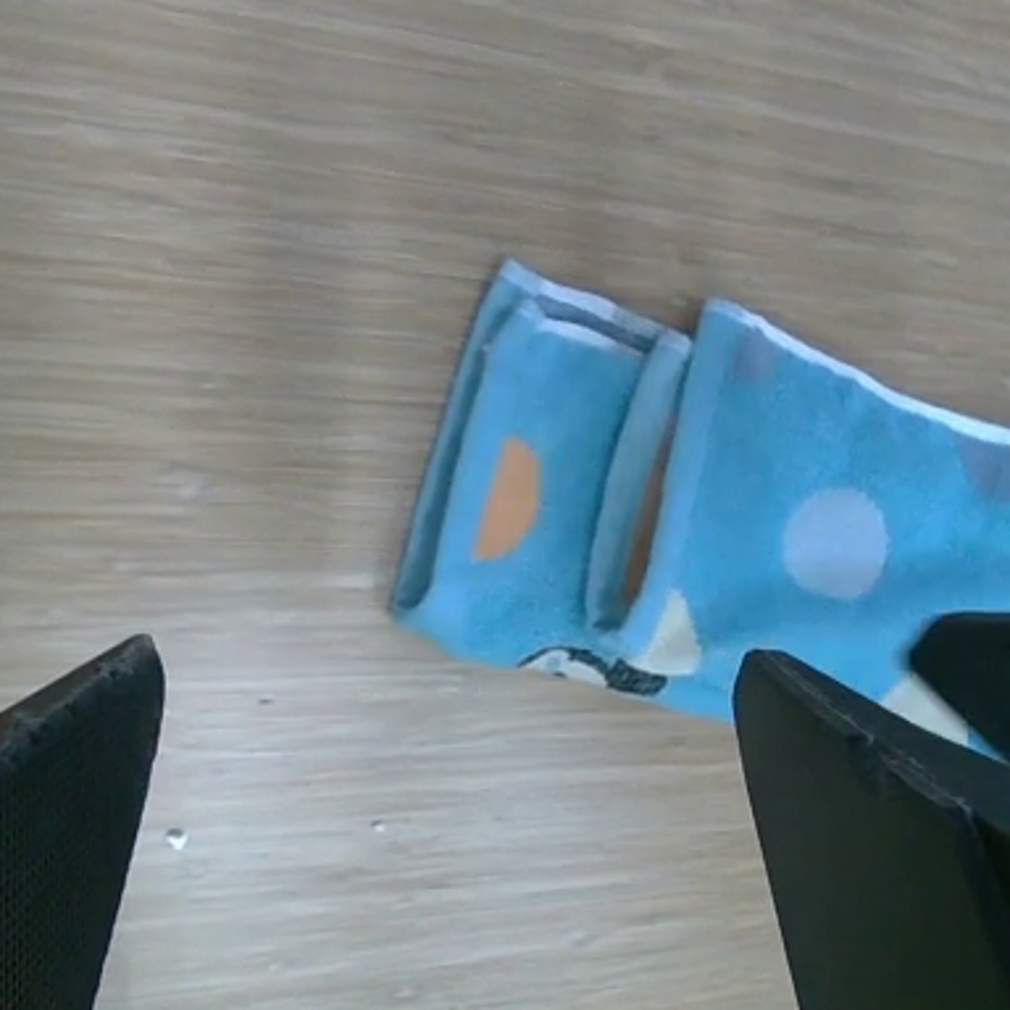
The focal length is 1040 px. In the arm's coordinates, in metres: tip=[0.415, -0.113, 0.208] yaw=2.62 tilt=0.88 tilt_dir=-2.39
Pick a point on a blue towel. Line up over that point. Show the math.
Blue towel: at (650, 506)
Where the gripper would land: (258, 570)
Gap right in the image ≈ 0.132 m
Gap up in the image ≈ 0.021 m
Image right, in the arm's axes = (cos(yaw), sin(yaw)) = (cos(2.62), sin(2.62)) = (-0.867, 0.498)
Image up, in the arm's axes = (-sin(yaw), cos(yaw)) = (-0.498, -0.867)
Move = gap right × image right + gap up × image up = 0.132 × (-0.867, 0.498) + 0.021 × (-0.498, -0.867) = (-0.125, 0.048) m
Target = tip + move = (0.415, -0.113) + (-0.125, 0.048) = (0.290, -0.065) m
Distance to move = √((-0.125)² + 0.048²) = 0.134 m
Lined up before moving (within 0.02 m)? 0.134 ≥ 0.02, so no
